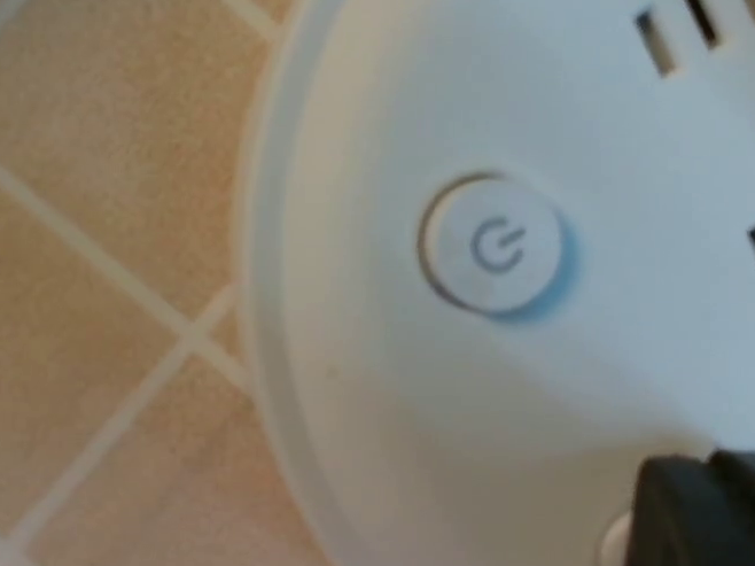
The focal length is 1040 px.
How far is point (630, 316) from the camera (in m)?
0.113
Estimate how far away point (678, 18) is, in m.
0.110
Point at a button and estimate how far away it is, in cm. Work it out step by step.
Pixel: (492, 225)
Edge pixels: (423, 223), (558, 268)
Size in pixels = sqrt((558 - 423)^2 + (268 - 223)^2) = 142 px
Actual size ≈ 1.6 cm
Depth = focal length * actual size / size in pixels = 1040 * 1.6 / 142 = 11.7 cm
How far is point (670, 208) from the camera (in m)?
0.112
